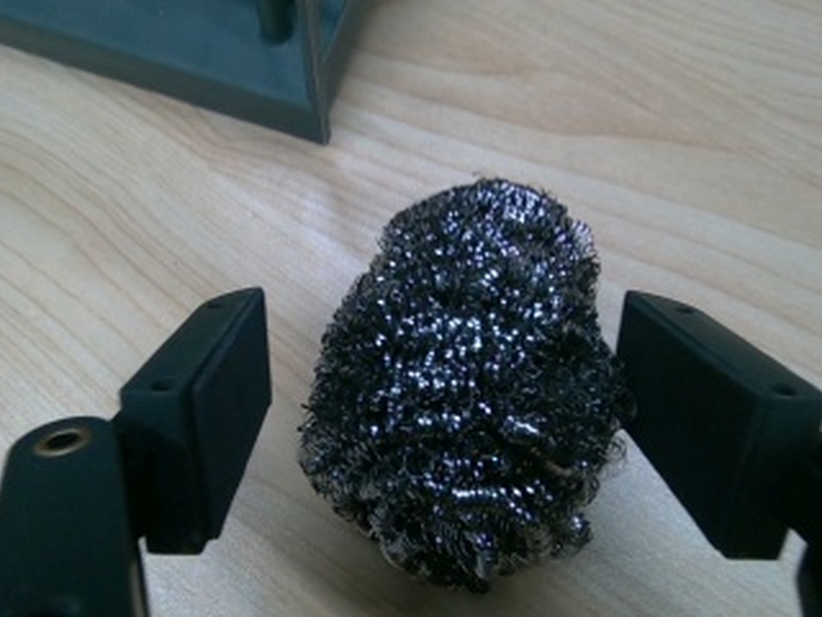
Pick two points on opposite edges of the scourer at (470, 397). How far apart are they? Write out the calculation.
Physical size ≈ 6.0 cm
Endpoints: (408, 571), (544, 196)
Apparent size = √((544 - 408)² + (571 - 196)²) = 399 px
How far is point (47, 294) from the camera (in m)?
0.139
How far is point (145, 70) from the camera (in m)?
0.157
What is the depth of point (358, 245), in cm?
14.2
